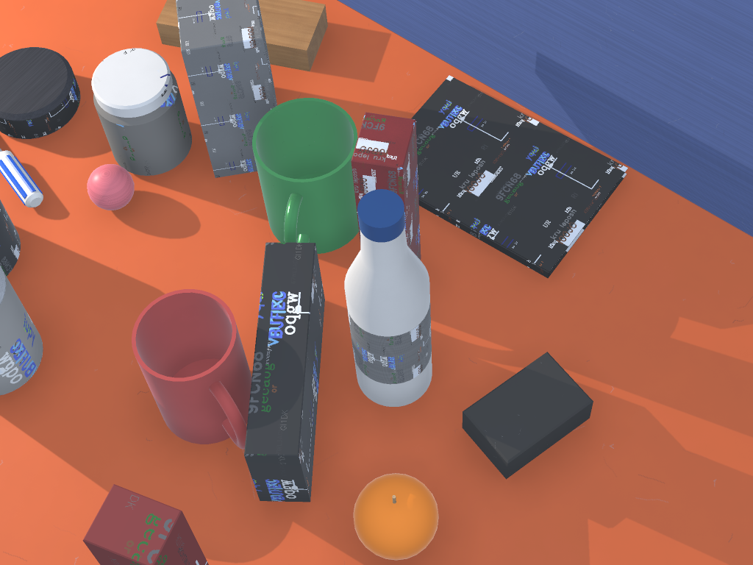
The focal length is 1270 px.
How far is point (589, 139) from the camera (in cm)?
159.9
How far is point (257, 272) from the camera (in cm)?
106.5
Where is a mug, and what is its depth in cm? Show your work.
Position in the image: (190, 349)
Opposite edges: (149, 387), (246, 359)
Size in pixels = sqrt((246 - 149)**2 + (387 - 359)**2) = 101 px
Real size ~ 7.3 cm
Distance = focal length * real size / size in pixels = 1270 * 7.3 / 101 = 91.8 cm
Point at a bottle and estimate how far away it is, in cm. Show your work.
Position in the image: (388, 306)
Opposite edges: (346, 299), (429, 296)
Size in pixels = sqrt((429 - 346)**2 + (299 - 296)**2) = 83 px
Real size ~ 5.8 cm
Distance = focal length * real size / size in pixels = 1270 * 5.8 / 83 = 88.7 cm
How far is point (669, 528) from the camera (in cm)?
93.3
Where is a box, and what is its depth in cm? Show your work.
Position in the image: (227, 76)
Opposite edges: (191, 90), (271, 75)
Size in pixels = sqrt((271 - 191)**2 + (90 - 75)**2) = 81 px
Real size ~ 6.5 cm
Distance = focal length * real size / size in pixels = 1270 * 6.5 / 81 = 101.9 cm
